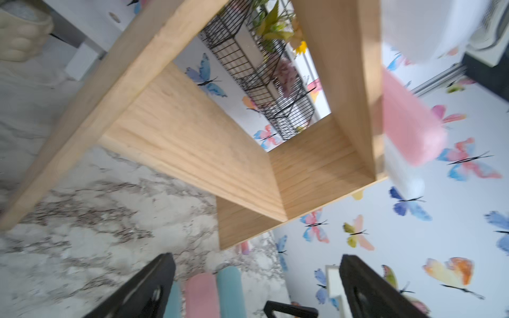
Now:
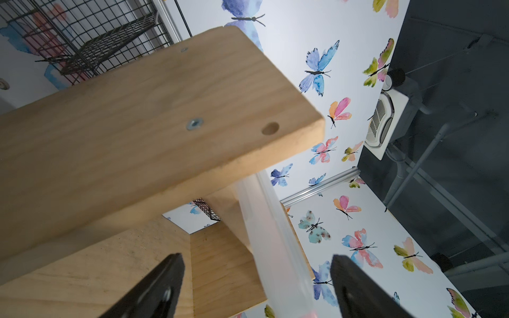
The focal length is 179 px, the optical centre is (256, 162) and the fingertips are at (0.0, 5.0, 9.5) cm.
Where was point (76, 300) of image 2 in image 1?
[207, 160]
